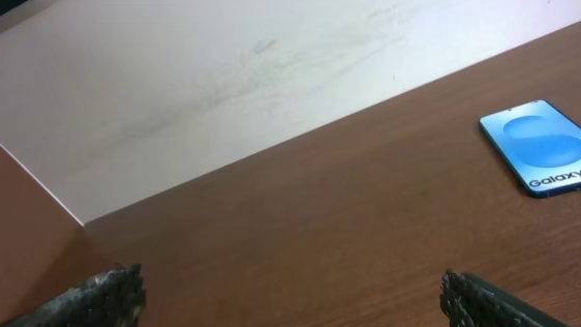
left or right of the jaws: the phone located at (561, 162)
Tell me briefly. Looks like right.
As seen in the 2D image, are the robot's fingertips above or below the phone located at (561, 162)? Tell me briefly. In the 2D image, the robot's fingertips are below the phone located at (561, 162).
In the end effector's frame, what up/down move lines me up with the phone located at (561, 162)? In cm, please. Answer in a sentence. Go 5.9 cm down.
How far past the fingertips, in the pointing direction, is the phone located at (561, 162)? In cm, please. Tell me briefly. The phone located at (561, 162): 21.1 cm.
